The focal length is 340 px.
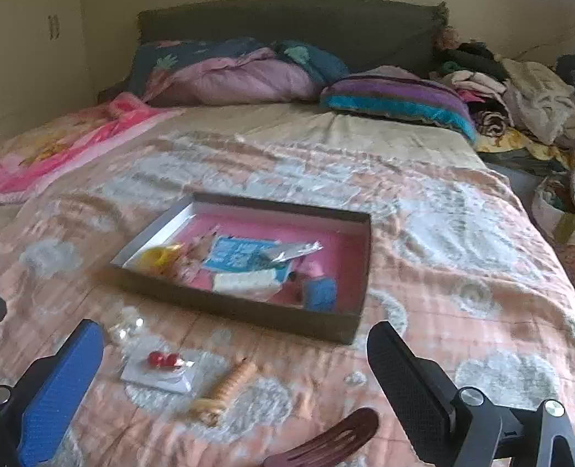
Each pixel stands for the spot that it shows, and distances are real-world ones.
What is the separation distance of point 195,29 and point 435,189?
2101 millimetres

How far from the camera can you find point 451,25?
175.5 cm

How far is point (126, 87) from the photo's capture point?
1436mm

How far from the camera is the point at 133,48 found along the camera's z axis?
2295mm

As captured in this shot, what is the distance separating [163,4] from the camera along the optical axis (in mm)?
2072

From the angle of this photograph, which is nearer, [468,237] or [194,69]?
[468,237]

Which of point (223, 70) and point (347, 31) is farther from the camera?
point (347, 31)

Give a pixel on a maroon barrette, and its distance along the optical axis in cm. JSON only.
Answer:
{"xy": [321, 450], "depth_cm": 23.8}

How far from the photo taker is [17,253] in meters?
0.44

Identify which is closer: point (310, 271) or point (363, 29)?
point (310, 271)

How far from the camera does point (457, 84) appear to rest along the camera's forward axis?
4.628 feet

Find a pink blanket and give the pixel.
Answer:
(45,157)

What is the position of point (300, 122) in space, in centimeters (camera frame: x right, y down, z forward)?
(5.2, -38.0, 113.0)

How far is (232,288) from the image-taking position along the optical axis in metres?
0.35

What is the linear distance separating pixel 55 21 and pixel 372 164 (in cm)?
284.6

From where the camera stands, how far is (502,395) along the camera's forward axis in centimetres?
27.3

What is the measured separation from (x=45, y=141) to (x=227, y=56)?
0.87 meters

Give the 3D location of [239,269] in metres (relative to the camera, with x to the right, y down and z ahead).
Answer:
(-0.061, 0.047, 0.434)

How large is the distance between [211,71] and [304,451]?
4.831 feet
